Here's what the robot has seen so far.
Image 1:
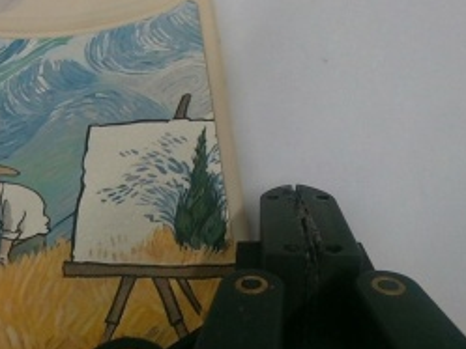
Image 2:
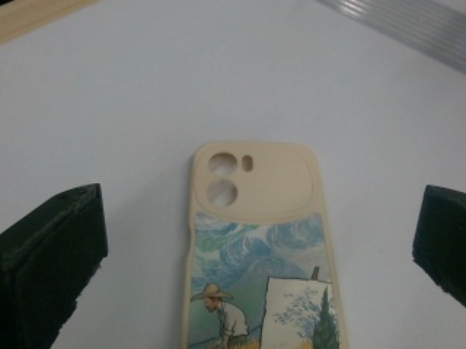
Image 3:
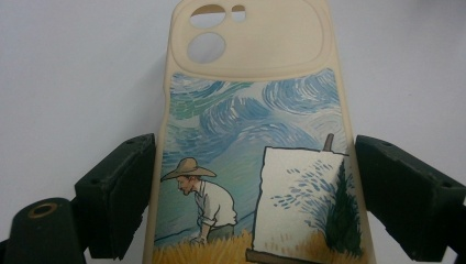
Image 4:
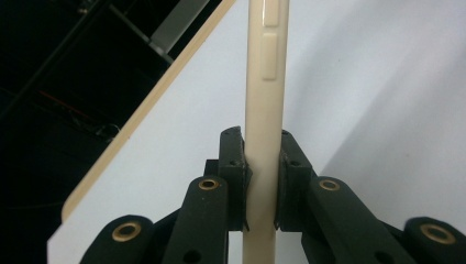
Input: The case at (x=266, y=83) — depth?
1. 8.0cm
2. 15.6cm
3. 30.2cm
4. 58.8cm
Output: 1. 8.0cm
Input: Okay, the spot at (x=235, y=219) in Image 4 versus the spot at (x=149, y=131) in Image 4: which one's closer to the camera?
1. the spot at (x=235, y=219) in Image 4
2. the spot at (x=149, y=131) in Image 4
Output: 1. the spot at (x=235, y=219) in Image 4
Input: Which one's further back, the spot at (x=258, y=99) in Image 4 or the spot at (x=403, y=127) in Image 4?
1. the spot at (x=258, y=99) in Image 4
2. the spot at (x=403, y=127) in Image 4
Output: 2. the spot at (x=403, y=127) in Image 4
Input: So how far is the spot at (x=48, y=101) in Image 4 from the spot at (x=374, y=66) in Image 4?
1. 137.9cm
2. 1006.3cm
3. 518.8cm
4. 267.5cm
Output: 1. 137.9cm
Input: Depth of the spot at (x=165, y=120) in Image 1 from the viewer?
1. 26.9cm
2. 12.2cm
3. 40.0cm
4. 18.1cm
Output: 2. 12.2cm
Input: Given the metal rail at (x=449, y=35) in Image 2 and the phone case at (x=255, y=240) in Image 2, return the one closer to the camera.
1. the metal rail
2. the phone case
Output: 2. the phone case
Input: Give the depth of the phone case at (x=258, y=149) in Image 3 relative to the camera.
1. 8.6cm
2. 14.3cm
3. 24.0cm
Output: 1. 8.6cm
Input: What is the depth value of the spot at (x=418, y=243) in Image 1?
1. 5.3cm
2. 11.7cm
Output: 2. 11.7cm
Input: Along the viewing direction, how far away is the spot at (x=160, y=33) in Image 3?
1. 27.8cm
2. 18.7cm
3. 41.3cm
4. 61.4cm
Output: 2. 18.7cm
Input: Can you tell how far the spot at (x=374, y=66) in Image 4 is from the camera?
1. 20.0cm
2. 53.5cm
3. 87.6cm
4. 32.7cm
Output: 1. 20.0cm
